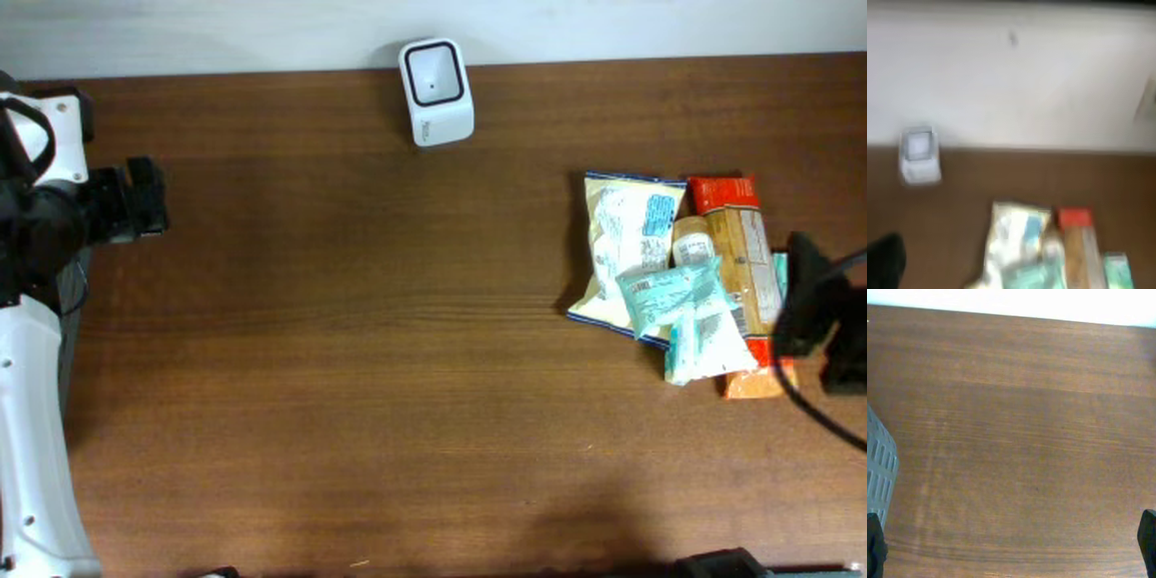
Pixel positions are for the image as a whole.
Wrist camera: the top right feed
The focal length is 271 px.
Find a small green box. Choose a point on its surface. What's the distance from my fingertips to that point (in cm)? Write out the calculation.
Where the fingertips would meet: at (1035, 247), depth ≈ 9.5 cm
Small green box: at (1117, 274), depth ≈ 53.6 cm
Forward = object depth − fingertip depth = 53.6 − 9.5 = 44.1 cm
Right of the fingertips ≈ 16.3 cm
Down from the fingertips ≈ 21.7 cm
Total distance = √(forward² + right² + down²) = √(44.1² + 16.3² + 21.7²) = 51.8 cm
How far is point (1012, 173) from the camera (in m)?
0.759
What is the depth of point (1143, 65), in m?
0.648
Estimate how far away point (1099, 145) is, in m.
0.827
